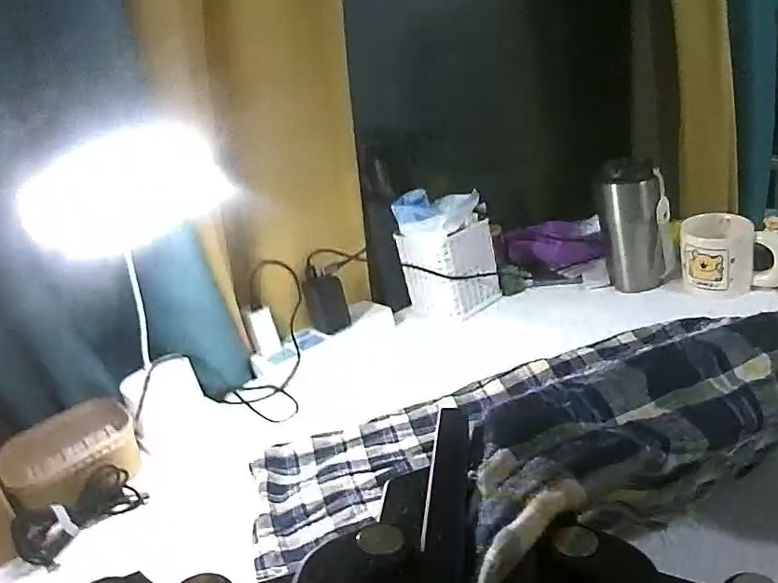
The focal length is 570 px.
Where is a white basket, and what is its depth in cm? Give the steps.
Position in the image: (467, 251)
Edges: (406, 280), (495, 263)
Apparent size = √((495 - 406)² + (280 - 263)²) = 91 px
Physical size ≈ 11.7 cm
Distance from the camera = focal length × physical size / apparent size = 570 × 11.7 / 91 = 73.3 cm
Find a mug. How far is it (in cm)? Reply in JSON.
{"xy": [725, 243], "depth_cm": 62.7}
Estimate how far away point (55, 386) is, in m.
0.500
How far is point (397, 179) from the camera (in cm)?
72.1
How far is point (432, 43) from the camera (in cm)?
79.1
